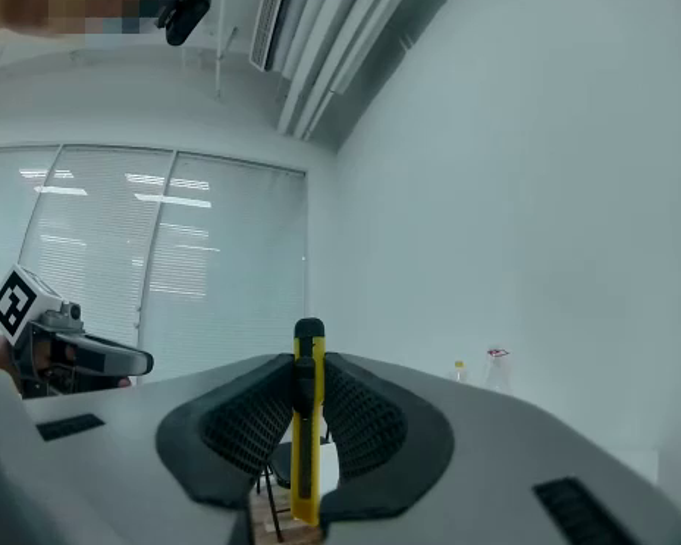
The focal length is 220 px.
### Compute the depth of the point at x=260, y=168 in camera coordinates. Answer in m.
1.68

### Taking 0.5 meters as the threshold, is the point at x=112, y=240 beyond it from the camera? Return a boolean.
true

### What's the z-distance of the yellow utility knife at x=306, y=431 from the camera in m?
0.10

### Depth order question: does the point at x=380, y=149 come after the point at x=328, y=166 going away from the camera? Return a boolean.
false

### For my depth test, please say which of the point at x=291, y=178 and the point at x=194, y=177 is the farther object.
point at x=291, y=178

### Let me know whether the point at x=203, y=194 is farther from the camera than 2 meters. Return a boolean.
false

### I want to know how far the point at x=328, y=166 is from the yellow utility knife at x=306, y=431. Answer in m.
2.16

